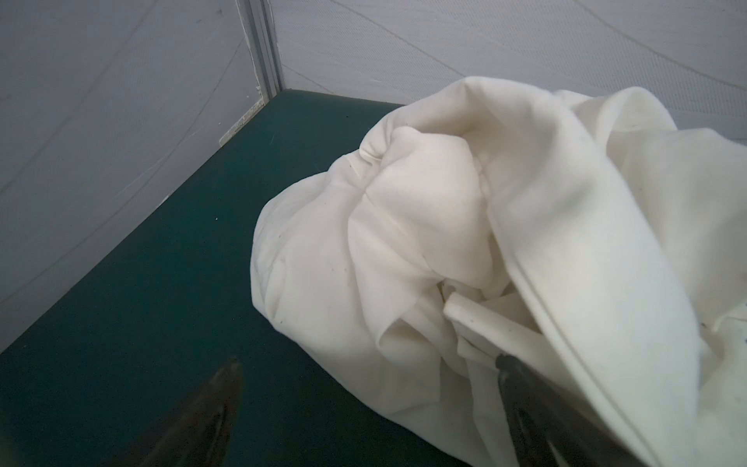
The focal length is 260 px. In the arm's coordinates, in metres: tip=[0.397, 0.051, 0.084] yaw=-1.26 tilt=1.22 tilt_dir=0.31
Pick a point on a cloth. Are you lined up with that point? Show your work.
Cloth: pixel (444, 226)
Going straight down, the gripper lands at: (366, 420)
Offset right in the image ≈ 0.035 m
Offset up in the image ≈ 0.055 m
Image right, in the arm's axes = (cos(yaw), sin(yaw)) = (cos(-1.26), sin(-1.26)) = (0.306, -0.952)
Image up, in the arm's axes = (-sin(yaw), cos(yaw)) = (0.952, 0.306)
Move = offset right * image right + offset up * image up = 0.035 * (0.306, -0.952) + 0.055 * (0.952, 0.306) = (0.063, -0.016) m
Target = tip + move = (0.397, 0.051) + (0.063, -0.016) = (0.460, 0.035) m
Distance to move = sqrt(0.063^2 + (-0.016)^2) = 0.065 m
Lined up (within 0.02 m)? 0.065 >= 0.02, so no
